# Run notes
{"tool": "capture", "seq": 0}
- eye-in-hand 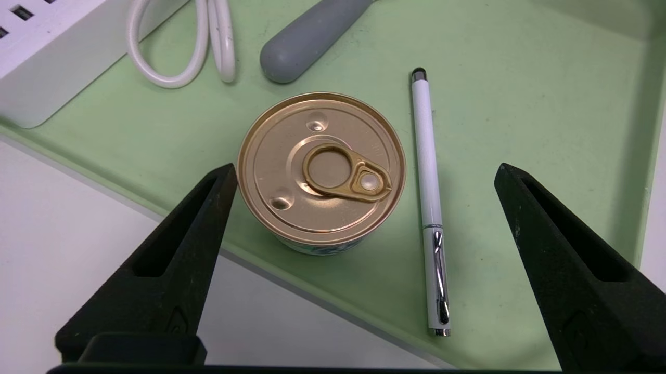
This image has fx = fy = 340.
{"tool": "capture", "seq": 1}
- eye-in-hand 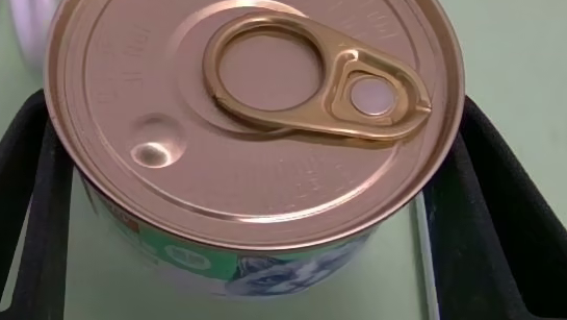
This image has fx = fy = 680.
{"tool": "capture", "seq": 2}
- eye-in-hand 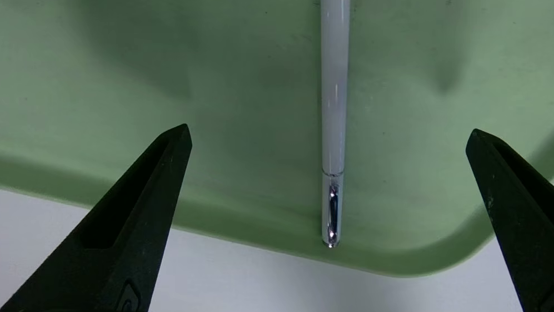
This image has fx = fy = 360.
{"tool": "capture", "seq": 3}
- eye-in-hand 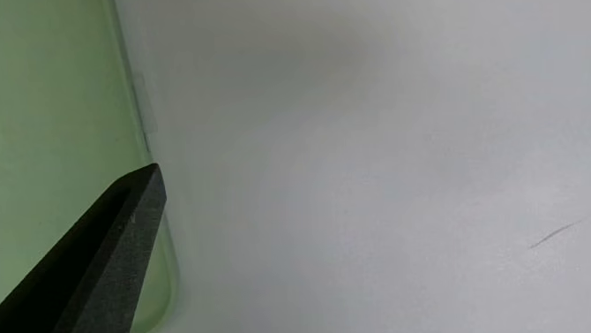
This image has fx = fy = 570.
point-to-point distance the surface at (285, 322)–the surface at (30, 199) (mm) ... 157
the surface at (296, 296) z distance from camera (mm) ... 313
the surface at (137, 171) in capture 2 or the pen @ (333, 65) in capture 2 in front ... surface at (137, 171) in capture 2
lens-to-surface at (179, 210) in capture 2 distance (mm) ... 169
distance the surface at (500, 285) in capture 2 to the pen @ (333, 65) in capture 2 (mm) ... 187
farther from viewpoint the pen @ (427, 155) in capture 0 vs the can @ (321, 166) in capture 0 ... pen
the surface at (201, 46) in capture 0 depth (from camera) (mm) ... 186
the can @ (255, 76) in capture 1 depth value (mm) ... 106
